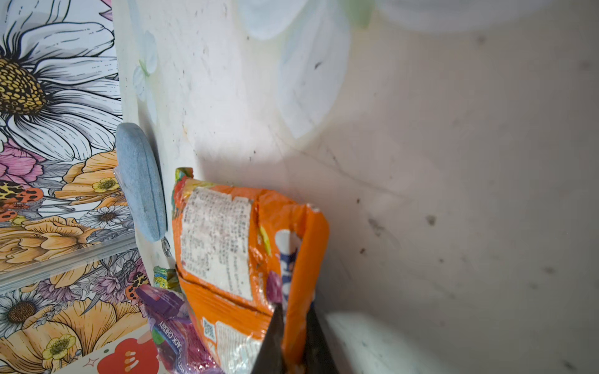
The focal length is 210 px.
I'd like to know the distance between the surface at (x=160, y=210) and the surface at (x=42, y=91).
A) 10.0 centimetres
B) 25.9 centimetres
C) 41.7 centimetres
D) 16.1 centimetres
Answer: B)
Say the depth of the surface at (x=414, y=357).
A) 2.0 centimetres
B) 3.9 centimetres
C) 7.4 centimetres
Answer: C)
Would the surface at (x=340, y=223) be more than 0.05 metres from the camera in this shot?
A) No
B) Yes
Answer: B)
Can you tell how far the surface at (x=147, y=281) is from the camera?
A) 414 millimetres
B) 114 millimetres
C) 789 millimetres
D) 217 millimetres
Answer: C)
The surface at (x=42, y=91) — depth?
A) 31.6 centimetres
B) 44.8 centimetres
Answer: A)
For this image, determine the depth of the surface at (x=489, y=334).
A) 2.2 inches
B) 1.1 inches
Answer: A)
